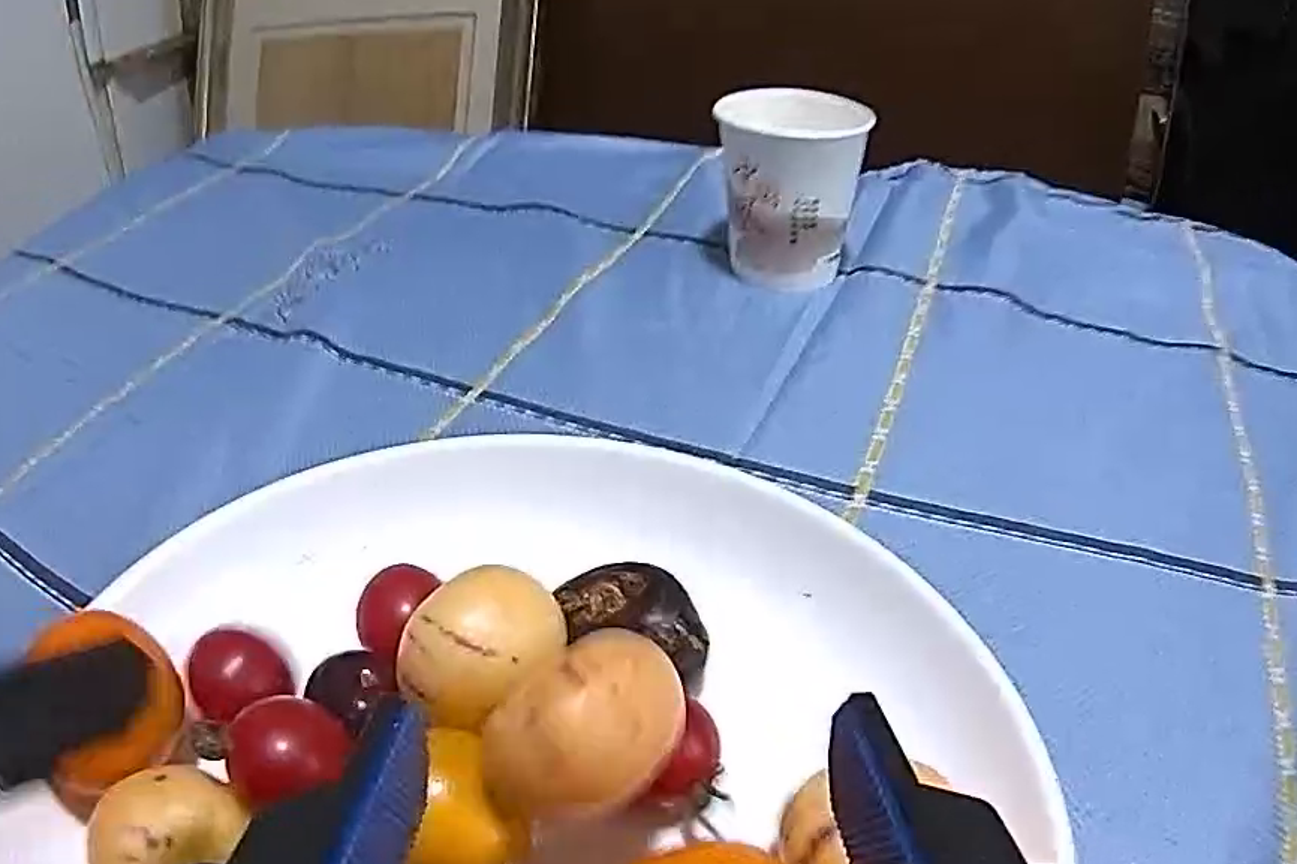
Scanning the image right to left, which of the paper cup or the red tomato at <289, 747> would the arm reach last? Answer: The red tomato.
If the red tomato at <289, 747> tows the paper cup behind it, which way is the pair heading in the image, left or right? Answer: Left.
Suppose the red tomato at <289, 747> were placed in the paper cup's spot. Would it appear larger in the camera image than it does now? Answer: No.
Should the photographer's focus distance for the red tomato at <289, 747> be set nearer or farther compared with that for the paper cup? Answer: Nearer.
